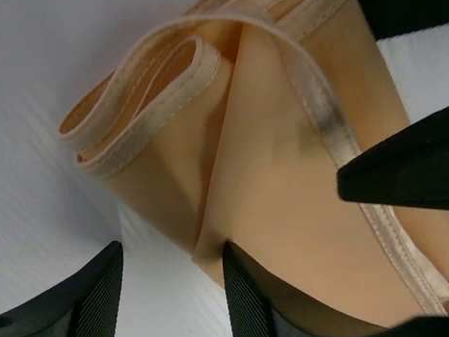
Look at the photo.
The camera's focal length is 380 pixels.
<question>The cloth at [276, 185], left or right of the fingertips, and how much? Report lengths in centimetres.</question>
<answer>3.6 cm right</answer>
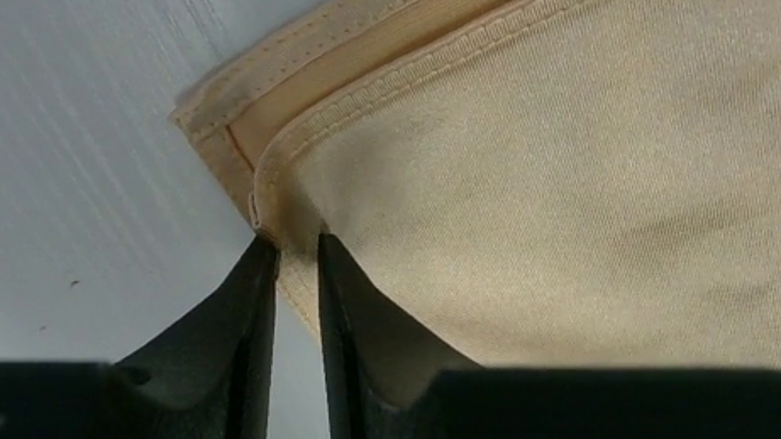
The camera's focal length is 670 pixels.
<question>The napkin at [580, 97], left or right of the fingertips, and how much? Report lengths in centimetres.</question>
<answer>5.4 cm right</answer>
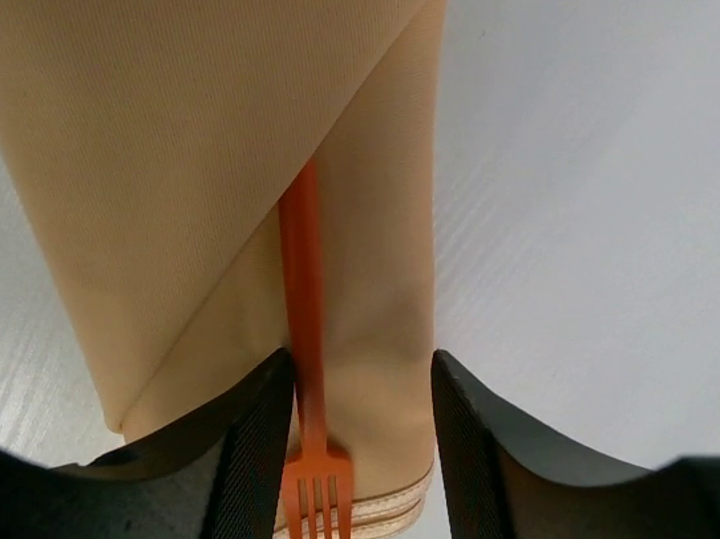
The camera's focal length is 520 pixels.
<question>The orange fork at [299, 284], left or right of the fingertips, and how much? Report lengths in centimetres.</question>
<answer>1.5 cm left</answer>
